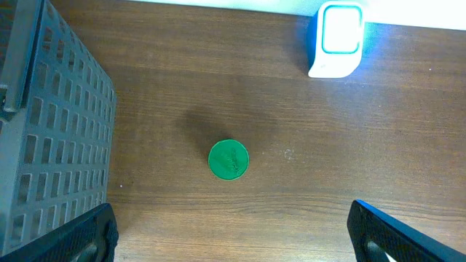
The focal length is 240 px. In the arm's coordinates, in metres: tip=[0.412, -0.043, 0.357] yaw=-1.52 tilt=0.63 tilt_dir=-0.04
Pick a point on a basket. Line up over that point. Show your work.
Basket: at (59, 99)
Where the gripper would land: (221, 181)
Offset right in the picture ≈ -0.179 m
Offset up in the picture ≈ 0.093 m
Picture right, in the arm's axes = (cos(yaw), sin(yaw)) = (cos(-1.52), sin(-1.52)) = (0.051, -0.999)
Picture up, in the arm's axes = (-sin(yaw), cos(yaw)) = (0.999, 0.051)
Move = offset right × picture right + offset up × picture up = -0.179 × (0.051, -0.999) + 0.093 × (0.999, 0.051) = (0.084, 0.184) m
Target = tip + move = (0.412, -0.043) + (0.084, 0.184) = (0.496, 0.141) m
Distance to move = √(0.084² + 0.184²) = 0.202 m
Lined up before the move (within 0.02 m)? 0.202 ≥ 0.02, so no
